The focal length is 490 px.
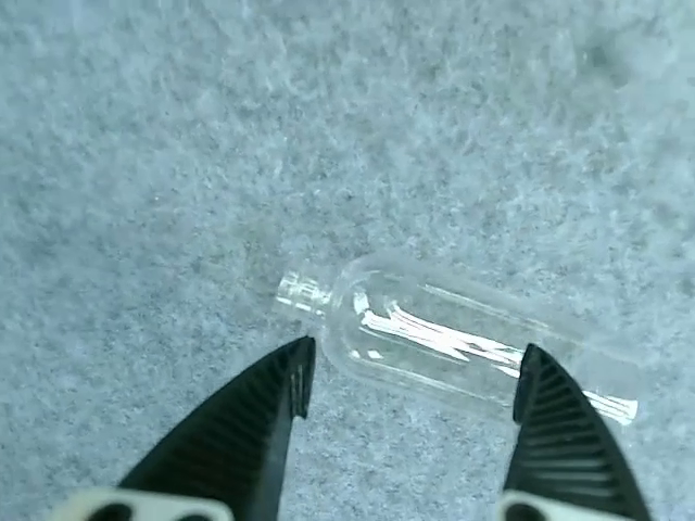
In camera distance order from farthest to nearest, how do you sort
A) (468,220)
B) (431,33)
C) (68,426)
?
(68,426), (468,220), (431,33)

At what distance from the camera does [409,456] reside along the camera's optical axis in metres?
0.199

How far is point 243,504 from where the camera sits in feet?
0.257

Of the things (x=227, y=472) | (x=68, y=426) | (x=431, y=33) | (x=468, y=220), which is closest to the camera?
(x=227, y=472)

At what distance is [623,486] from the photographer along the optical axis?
78 millimetres

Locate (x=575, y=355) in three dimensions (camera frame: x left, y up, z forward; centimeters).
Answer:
(-7.8, -3.4, 17.7)

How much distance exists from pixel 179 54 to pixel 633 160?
13.5 cm

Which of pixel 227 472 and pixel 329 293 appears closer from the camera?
pixel 227 472

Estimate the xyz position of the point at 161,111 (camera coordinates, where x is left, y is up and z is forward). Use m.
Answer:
(0.058, 0.044, 0.144)

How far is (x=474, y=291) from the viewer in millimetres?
167

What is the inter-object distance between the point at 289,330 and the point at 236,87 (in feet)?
0.271

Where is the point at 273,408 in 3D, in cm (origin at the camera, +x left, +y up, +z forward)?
(1.8, -3.0, 10.0)

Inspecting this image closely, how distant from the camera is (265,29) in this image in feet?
0.440

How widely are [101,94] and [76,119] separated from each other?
1.1 centimetres

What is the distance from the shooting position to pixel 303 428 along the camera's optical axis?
0.636ft

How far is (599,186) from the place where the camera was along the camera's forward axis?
0.150 meters

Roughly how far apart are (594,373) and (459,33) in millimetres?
128

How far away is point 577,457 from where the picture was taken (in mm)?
85

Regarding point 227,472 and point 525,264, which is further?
point 525,264

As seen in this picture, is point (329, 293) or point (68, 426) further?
point (68, 426)

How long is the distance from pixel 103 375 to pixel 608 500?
6.81 inches

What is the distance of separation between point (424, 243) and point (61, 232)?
0.118m

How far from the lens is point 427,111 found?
142mm
